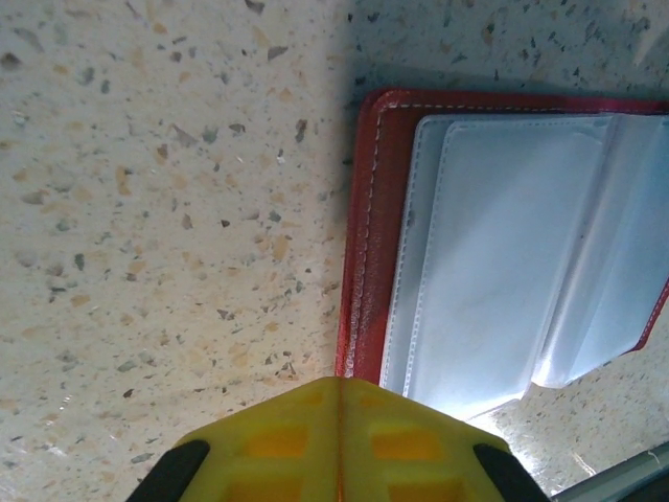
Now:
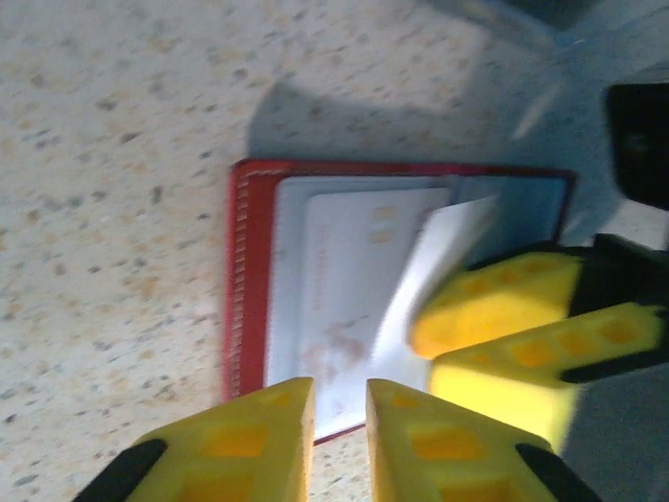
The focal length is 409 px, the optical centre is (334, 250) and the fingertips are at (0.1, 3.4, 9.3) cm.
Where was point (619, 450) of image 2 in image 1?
out of view
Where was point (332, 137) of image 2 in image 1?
[501, 64]
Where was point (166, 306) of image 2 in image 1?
[297, 271]
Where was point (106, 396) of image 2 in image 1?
[225, 372]
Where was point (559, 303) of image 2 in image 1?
out of view
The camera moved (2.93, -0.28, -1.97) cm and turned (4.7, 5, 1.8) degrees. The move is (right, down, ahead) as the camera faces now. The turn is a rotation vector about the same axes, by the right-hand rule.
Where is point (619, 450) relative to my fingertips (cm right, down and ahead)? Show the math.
Same point in image 1: out of view, so can't triangulate
Depth ~ 10.4 cm
Right of the camera ~ 7.4 cm
Down from the camera ~ 5.2 cm
Offset = (right, down, depth) - fingertips = (7.4, 5.2, 10.4) - (0.1, 3.4, 9.3) = (7.3, 1.8, 1.1) cm
Is that point where the fingertips would close? no
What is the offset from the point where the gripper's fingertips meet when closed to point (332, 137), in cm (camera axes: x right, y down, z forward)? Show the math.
Same point in image 1: (501, 64)
Lens distortion: small
Without the rotation = (501, 64) rotated by (-4.7, -5, -1.8) degrees = (451, 104)
Disparity in x = 451 - 332 = 119 px
Pixels from centre = 451 - 334 = 117 px
Depth = (focal length * move right - pixels from centre * move ahead) / disparity = (409 * 2.93 - 117 * (-1.97)) / 119 = (1198.37 - (-230.49)) / 119 = 1428.86 / 119 = 12.0 cm
Right of the camera = (x - centre x) * depth / focal length = (332 - 334) * 12.0 / 409 = -0.1 cm
Down from the camera = (y - centre y) * depth / focal length = (137 - 250) * 12.0 / 409 = -3.3 cm
Offset = (right, down, depth) - fingertips = (-0.1, -3.3, 12.0) - (0.1, 3.4, 9.3) = (-0.2, -6.7, 2.7) cm
Is that point where the fingertips would close? no
